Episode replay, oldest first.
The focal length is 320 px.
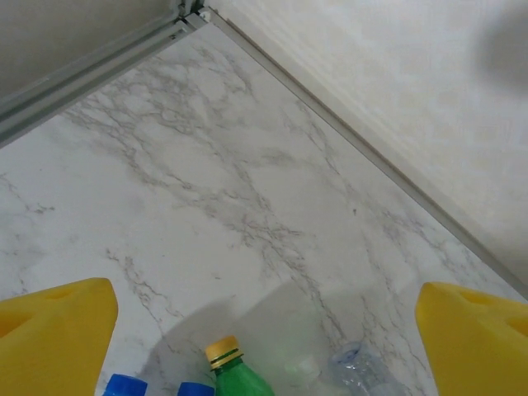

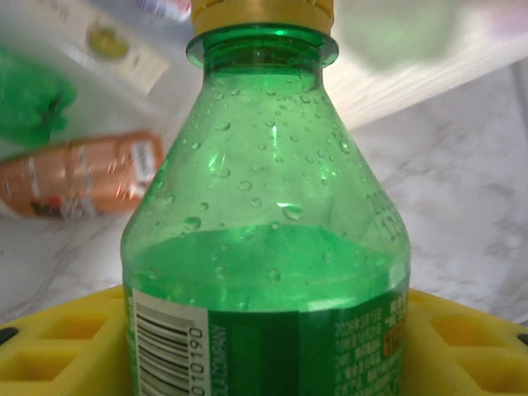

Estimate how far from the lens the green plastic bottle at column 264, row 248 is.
~49 mm
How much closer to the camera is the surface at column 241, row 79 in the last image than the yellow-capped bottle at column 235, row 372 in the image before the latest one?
214 mm
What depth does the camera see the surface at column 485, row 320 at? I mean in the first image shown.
~68 mm
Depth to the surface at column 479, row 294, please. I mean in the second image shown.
~441 mm
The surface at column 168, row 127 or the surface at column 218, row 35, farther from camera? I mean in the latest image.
The surface at column 168, row 127
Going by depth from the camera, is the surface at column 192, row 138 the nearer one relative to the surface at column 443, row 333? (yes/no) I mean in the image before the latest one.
No
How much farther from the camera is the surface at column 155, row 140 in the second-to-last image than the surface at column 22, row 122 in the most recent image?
152 mm
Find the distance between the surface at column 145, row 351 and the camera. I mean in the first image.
~289 mm
